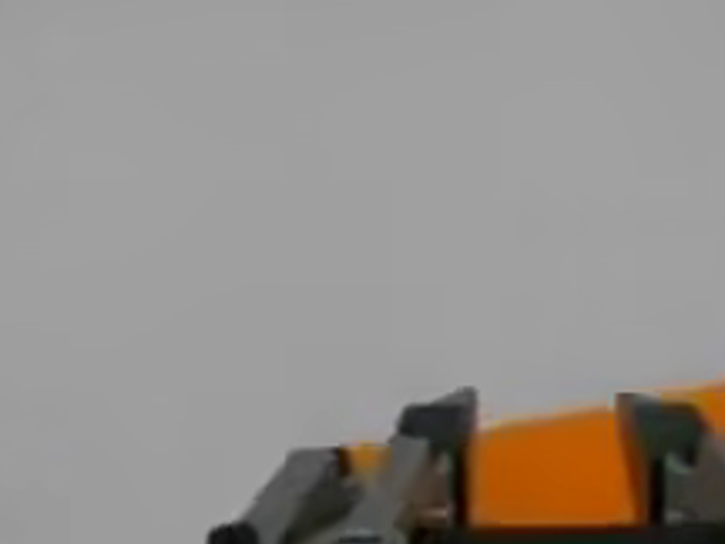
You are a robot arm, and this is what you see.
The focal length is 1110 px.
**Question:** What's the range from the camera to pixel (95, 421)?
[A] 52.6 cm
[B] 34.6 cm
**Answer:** B

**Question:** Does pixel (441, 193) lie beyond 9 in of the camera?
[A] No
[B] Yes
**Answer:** B

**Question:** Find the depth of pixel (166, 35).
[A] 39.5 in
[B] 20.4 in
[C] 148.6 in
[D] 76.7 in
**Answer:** B

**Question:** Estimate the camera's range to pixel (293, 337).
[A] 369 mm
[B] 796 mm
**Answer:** A

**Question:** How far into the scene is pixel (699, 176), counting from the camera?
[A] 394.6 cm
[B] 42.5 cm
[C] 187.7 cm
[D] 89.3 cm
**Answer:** B

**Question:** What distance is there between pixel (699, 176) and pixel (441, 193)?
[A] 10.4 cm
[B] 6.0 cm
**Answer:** A

